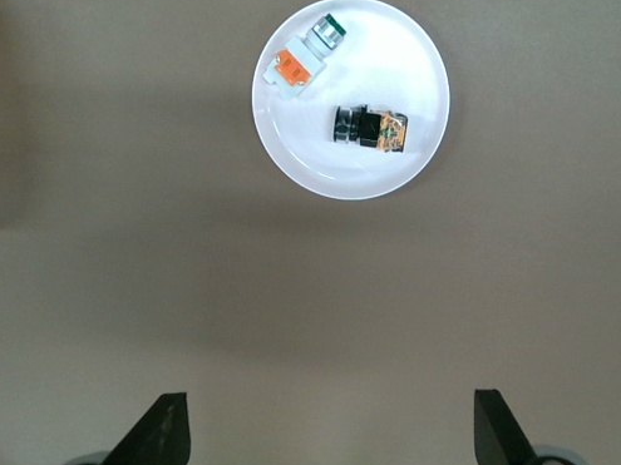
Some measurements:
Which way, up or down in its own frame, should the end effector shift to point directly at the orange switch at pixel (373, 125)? up
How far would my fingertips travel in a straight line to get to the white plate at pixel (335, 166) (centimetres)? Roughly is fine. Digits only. 34
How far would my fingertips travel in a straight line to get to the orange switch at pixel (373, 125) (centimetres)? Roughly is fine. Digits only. 32
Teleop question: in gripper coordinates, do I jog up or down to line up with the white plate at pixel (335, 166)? up
